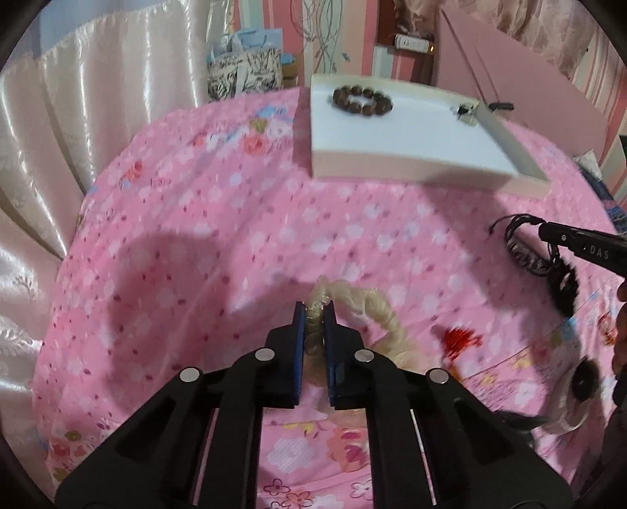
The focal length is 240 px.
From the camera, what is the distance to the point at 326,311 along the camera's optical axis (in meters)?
0.11

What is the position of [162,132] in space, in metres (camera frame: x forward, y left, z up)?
(0.290, 0.234, 0.182)

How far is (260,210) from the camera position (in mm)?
191

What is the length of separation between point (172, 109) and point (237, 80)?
18.1cm

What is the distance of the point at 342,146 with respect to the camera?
255 mm

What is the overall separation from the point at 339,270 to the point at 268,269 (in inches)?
1.98

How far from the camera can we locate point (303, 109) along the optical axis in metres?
0.30

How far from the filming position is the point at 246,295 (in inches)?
6.25

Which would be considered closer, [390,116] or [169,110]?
[390,116]

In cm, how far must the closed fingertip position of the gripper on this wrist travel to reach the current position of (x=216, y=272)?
7.6

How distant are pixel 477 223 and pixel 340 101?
0.24 m

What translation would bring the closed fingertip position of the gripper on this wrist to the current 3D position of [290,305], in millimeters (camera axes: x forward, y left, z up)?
(27, 14, -2)

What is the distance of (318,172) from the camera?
21.8 centimetres

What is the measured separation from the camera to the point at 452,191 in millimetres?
222

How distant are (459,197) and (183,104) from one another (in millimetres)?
510

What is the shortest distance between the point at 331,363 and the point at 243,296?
99 mm

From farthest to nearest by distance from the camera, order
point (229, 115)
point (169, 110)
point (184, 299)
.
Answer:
point (169, 110) → point (229, 115) → point (184, 299)

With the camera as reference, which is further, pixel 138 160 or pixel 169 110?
pixel 169 110

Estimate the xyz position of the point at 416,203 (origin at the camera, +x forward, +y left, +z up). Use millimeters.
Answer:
(212, -98, 44)

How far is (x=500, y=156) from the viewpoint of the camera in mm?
273

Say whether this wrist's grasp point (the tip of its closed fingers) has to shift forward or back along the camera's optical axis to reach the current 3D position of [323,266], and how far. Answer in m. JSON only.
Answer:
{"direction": "forward", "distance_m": 0.044}

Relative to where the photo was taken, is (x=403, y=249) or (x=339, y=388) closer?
(x=339, y=388)

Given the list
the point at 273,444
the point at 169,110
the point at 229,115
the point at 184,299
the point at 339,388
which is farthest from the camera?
the point at 169,110

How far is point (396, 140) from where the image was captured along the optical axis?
0.27 meters

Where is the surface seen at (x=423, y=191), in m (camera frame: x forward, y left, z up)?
(0.221, -0.110, 0.058)

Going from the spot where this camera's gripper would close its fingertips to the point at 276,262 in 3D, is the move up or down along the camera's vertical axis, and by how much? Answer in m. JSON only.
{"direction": "up", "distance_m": 0.025}

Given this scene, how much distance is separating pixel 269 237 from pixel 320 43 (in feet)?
3.18
